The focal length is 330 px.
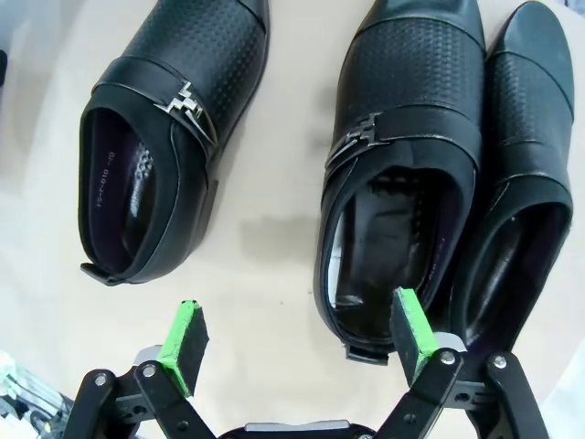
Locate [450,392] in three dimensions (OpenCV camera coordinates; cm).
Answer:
(4.3, 4.5, 7.6)

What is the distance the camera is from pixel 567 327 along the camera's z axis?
0.779ft

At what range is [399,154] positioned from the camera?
0.463 feet

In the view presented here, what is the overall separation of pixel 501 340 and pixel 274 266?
0.176 meters

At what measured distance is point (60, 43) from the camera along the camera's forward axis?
24.1cm

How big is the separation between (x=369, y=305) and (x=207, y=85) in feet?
0.523

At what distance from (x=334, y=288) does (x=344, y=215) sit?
0.136 ft

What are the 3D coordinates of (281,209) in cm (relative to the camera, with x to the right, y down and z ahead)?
(-0.9, -1.4, 25.2)

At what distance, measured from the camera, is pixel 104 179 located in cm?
20.0

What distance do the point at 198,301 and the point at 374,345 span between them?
17.4 cm

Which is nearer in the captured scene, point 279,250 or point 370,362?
point 370,362

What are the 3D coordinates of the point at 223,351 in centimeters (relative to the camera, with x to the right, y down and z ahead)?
(-6.5, 11.6, 29.3)

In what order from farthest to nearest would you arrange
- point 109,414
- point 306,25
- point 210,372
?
point 210,372 > point 306,25 > point 109,414

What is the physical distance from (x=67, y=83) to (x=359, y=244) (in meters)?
0.308

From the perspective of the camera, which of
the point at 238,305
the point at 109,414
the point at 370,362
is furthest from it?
the point at 238,305

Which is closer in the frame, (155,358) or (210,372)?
(155,358)

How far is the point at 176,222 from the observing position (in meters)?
0.195

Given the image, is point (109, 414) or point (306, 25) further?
point (306, 25)

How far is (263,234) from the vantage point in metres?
0.258

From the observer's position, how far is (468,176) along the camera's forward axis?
138 millimetres

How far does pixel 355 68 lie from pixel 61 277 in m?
0.357

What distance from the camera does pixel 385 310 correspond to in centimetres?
17.9

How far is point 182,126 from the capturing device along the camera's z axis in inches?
6.77
